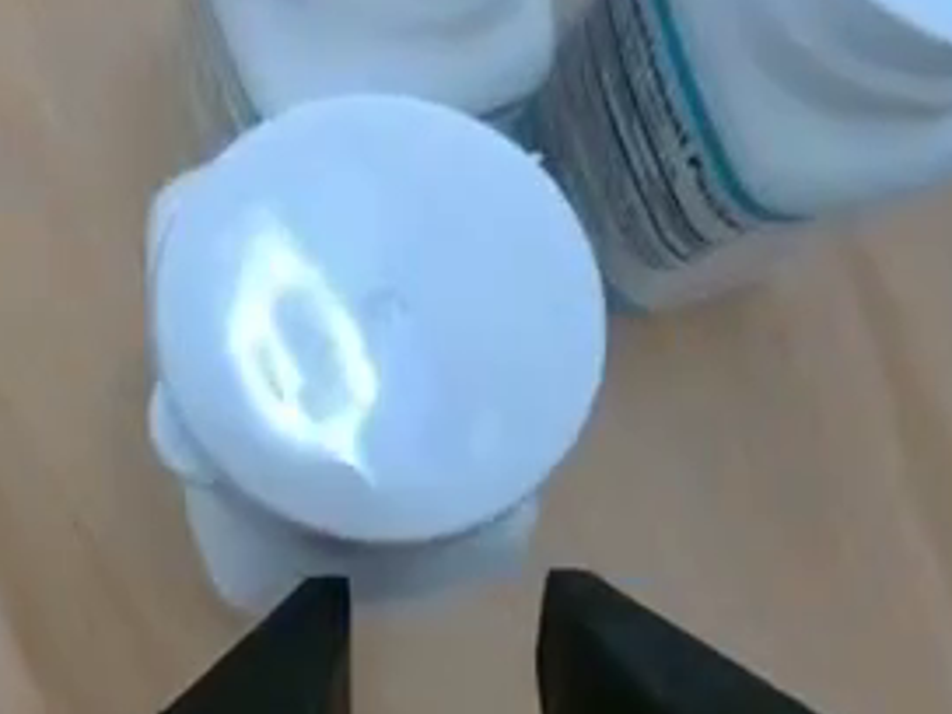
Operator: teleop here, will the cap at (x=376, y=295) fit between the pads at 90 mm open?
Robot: yep
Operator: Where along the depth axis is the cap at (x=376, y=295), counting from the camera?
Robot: about 96 mm
